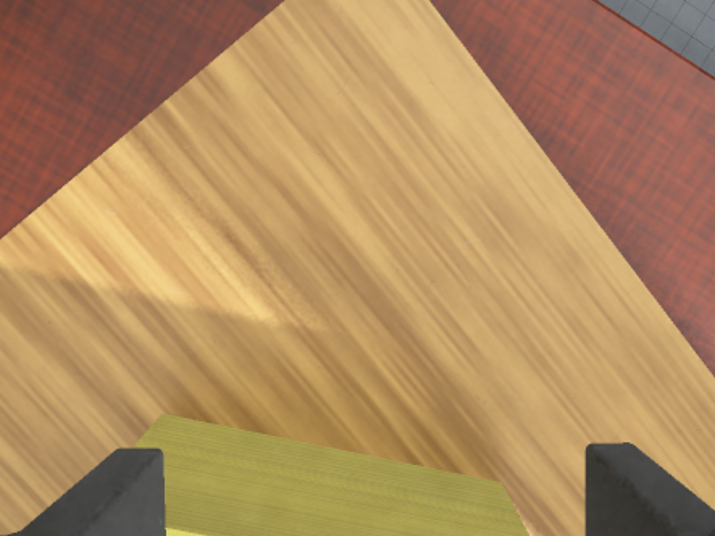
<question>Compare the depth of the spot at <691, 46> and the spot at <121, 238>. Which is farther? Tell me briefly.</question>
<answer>The spot at <691, 46> sits farther back.</answer>
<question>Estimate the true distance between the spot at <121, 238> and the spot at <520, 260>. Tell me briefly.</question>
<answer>That's roughly 14.3cm.</answer>
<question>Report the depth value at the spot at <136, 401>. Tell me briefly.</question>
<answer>It's about 22.5cm away.</answer>
